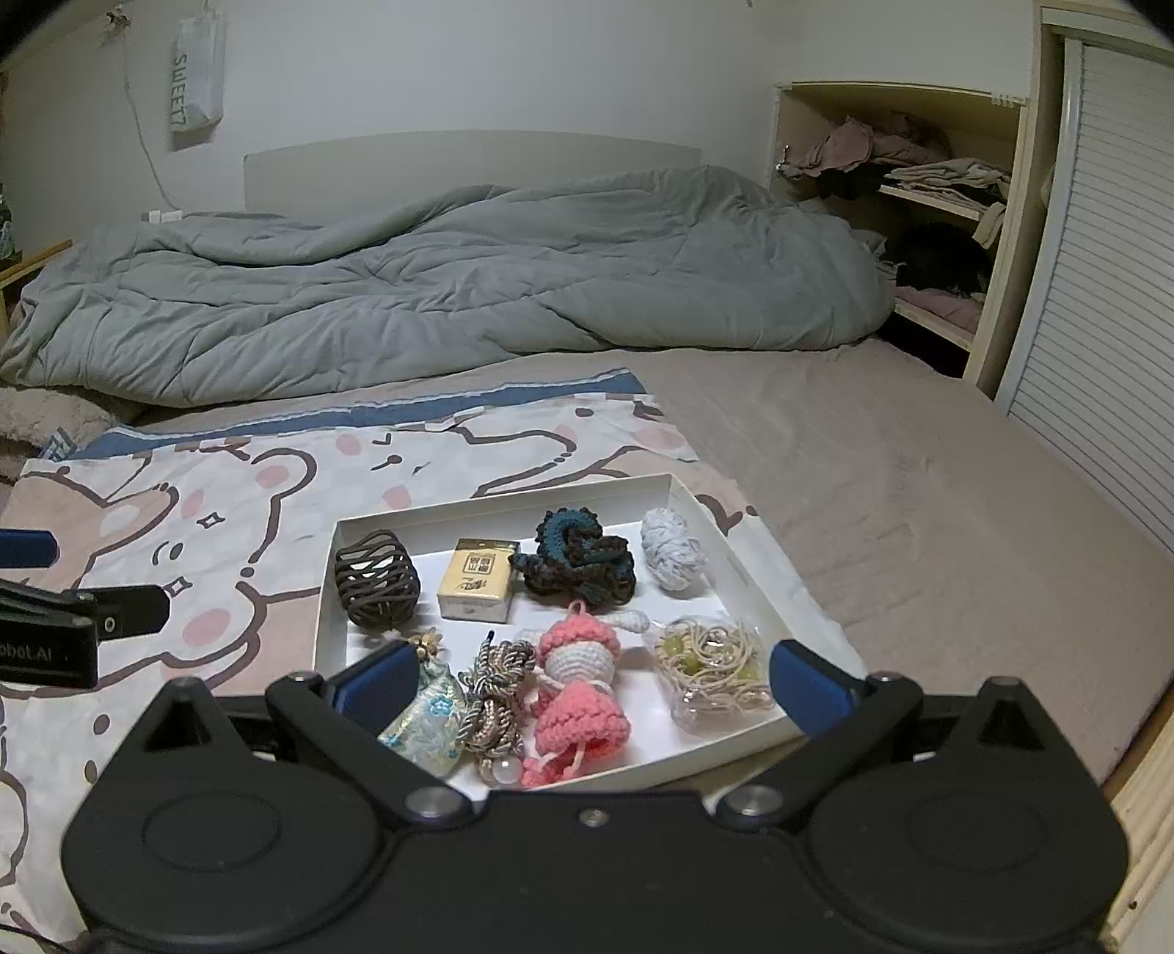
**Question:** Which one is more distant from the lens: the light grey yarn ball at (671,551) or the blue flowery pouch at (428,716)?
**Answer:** light grey yarn ball

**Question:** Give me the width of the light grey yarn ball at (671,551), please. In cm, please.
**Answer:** 5

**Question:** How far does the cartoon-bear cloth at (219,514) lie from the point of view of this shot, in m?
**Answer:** 0.49

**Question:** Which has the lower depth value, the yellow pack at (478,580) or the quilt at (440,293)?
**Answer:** yellow pack

